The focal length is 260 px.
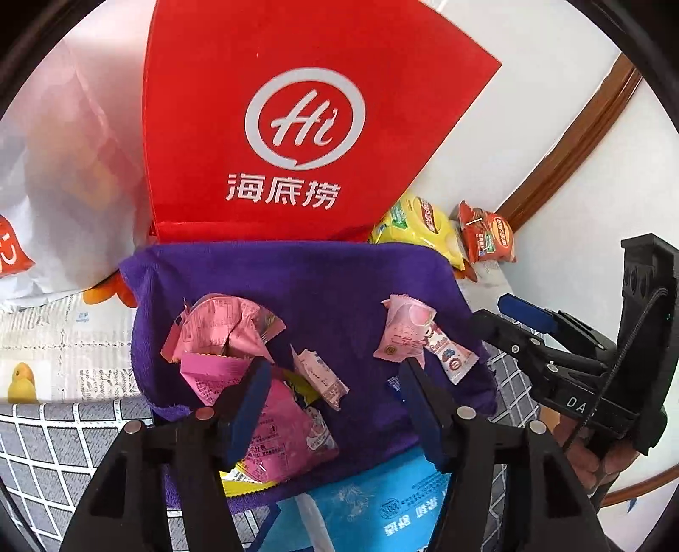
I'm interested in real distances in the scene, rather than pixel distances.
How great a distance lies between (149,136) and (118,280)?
146 mm

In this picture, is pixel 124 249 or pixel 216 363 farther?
pixel 124 249

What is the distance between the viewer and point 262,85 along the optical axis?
0.12m

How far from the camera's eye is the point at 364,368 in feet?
0.79

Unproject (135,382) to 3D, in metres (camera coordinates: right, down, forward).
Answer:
(-0.161, 0.071, 0.157)

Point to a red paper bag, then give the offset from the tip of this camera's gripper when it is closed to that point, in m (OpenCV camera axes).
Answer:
(297, 128), offset (-0.026, -0.150, 0.022)

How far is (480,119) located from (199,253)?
42.2 centimetres

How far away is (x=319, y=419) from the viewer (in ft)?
0.54

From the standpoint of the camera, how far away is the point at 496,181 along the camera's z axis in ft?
1.44

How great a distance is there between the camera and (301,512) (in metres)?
0.15

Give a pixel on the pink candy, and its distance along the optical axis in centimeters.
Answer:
[405,329], 25.5 centimeters

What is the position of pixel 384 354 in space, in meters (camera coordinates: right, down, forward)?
(0.048, 0.058, 0.251)

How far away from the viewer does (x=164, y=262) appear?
186 millimetres

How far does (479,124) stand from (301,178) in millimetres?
322

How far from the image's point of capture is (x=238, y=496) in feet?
0.40

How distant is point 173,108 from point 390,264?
0.27 meters

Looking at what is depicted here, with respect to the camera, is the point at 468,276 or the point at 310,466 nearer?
the point at 310,466

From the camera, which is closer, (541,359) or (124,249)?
(541,359)

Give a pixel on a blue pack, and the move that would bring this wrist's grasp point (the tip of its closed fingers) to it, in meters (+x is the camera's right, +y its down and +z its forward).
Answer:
[382,505], offset (0.031, 0.104, -0.002)

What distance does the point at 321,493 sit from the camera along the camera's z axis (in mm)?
134

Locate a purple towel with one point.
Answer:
[323,289]
